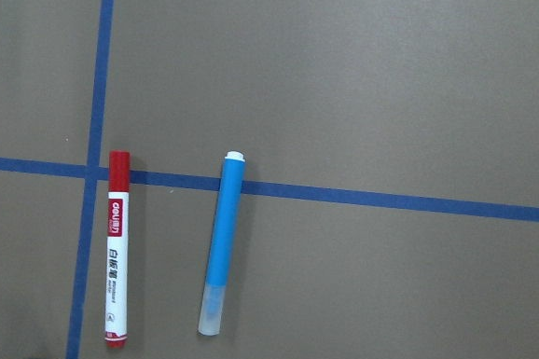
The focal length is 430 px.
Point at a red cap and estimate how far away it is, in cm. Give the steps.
Position in the image: (119, 167)
Edge pixels: (119, 151), (119, 191)
Span in the image = 191 - 151 = 40 px
Physical span ~ 3.0 cm
Depth = focal length * physical span / span in the image = 430 * 3.0 / 40 = 32.2 cm
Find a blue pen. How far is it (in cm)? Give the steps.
Position in the image: (225, 223)
Edge pixels: (207, 335), (236, 152)
Span in the image = sqrt((236 - 207)**2 + (335 - 152)**2) = 185 px
Physical span ~ 13.5 cm
Depth = focal length * physical span / span in the image = 430 * 13.5 / 185 = 31.4 cm
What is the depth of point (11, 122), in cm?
34.4
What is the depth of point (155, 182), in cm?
33.2
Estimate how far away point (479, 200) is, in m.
0.311
